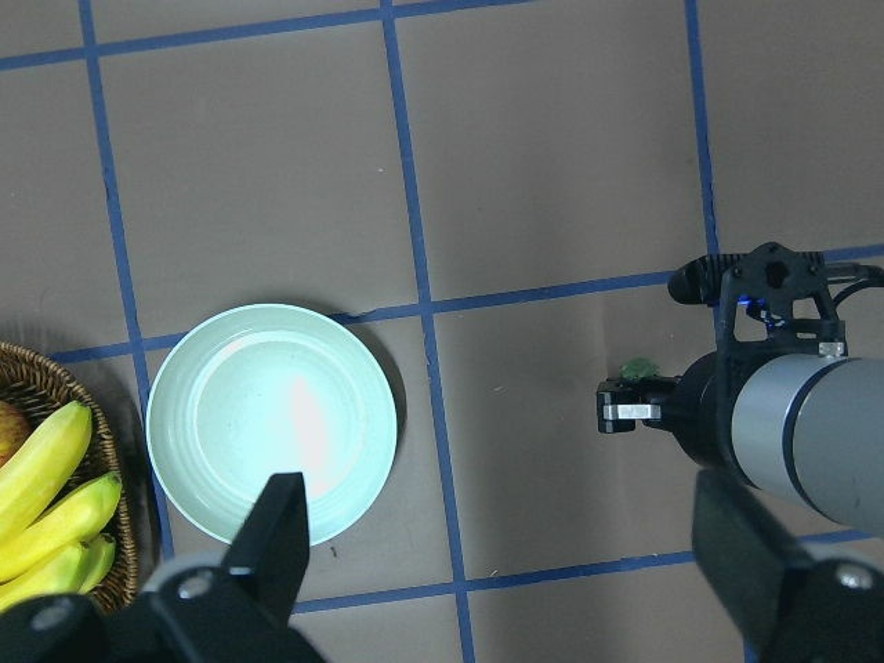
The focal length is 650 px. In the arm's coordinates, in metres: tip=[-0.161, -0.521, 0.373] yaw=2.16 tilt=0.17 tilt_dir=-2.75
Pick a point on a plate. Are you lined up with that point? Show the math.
Plate: at (268, 390)
Going straight down, the gripper lands at: (463, 356)
Offset right in the picture ≈ -0.158 m
Offset up in the picture ≈ -0.024 m
Picture right, in the arm's axes = (cos(yaw), sin(yaw)) = (cos(2.16), sin(2.16)) = (-0.556, 0.831)
Picture up, in the arm's axes = (-sin(yaw), cos(yaw)) = (-0.831, -0.556)
Move = offset right × picture right + offset up × picture up = -0.158 × (-0.556, 0.831) + (-0.024) × (-0.831, -0.556) = (0.108, -0.118) m
Target = tip + move = (-0.161, -0.521) + (0.108, -0.118) = (-0.053, -0.639) m
Length of the move = √(0.108² + (-0.118)²) = 0.160 m
Lined up (within 0.02 m)? 0.160 ≥ 0.02, so no
